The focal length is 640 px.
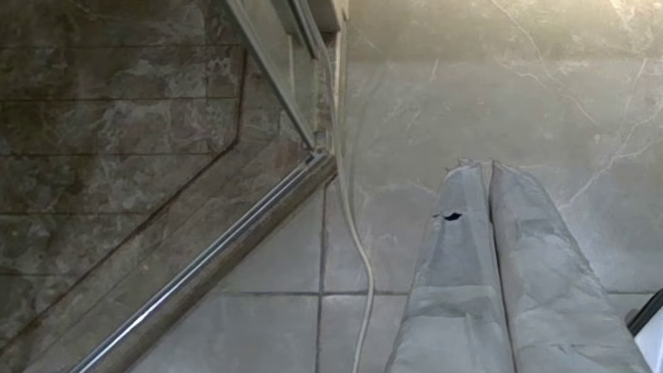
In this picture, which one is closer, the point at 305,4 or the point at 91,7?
the point at 305,4

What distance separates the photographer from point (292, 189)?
32.67 inches

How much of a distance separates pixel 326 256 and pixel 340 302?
0.206 feet

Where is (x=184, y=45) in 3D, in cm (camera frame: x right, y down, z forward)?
(-19.7, -19.2, 92.7)

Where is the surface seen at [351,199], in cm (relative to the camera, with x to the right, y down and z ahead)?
(2.8, 1.9, 85.0)

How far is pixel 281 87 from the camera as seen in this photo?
645mm

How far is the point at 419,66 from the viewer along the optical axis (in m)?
0.892

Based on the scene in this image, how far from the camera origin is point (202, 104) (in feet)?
2.930

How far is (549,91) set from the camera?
0.850 meters

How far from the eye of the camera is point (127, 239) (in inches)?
33.68

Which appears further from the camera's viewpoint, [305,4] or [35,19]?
[35,19]

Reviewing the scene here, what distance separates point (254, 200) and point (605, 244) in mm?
455

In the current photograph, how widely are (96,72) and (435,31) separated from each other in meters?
0.466

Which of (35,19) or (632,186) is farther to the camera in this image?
(35,19)

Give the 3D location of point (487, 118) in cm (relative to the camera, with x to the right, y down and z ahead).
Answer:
(21.3, -9.2, 85.3)

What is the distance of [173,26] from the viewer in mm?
939

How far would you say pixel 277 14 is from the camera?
2.152 ft

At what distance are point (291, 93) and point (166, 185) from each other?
0.249 m

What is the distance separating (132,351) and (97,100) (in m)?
0.341

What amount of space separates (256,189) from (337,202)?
104 millimetres

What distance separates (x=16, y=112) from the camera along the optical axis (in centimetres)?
93.4
